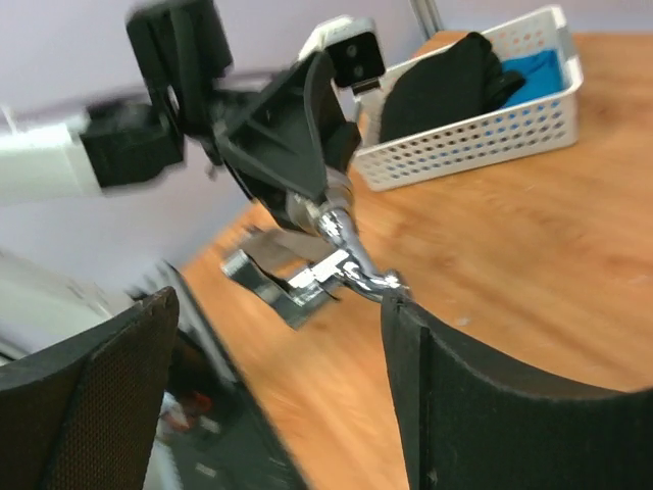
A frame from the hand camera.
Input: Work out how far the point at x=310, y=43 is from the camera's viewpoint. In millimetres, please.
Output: approx. 328mm
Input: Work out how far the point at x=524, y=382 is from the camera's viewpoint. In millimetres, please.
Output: approx. 75mm
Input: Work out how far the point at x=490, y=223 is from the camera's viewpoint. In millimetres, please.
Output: approx. 533mm
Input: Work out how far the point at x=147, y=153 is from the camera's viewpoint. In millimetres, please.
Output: approx. 341mm
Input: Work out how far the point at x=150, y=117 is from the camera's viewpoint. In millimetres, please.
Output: approx. 334mm
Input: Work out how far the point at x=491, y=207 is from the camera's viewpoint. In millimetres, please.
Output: approx. 547mm
